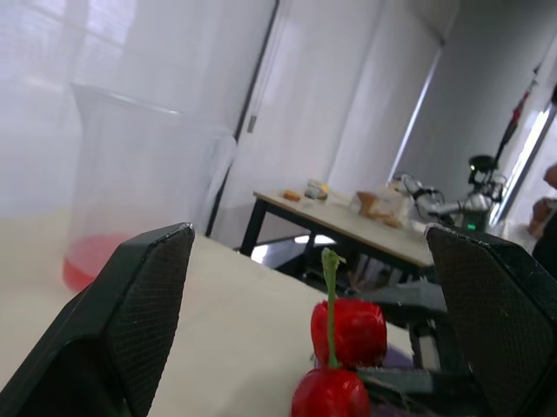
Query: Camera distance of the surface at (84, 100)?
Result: 39.2 centimetres
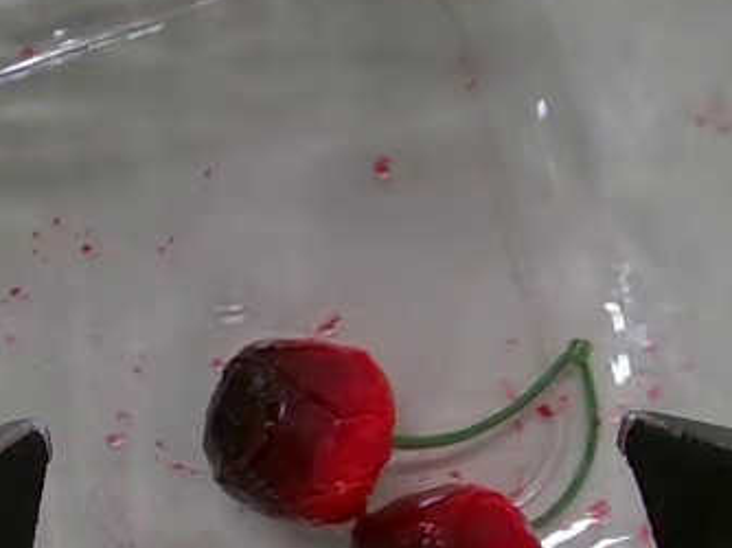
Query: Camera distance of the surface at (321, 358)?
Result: 13.8 centimetres
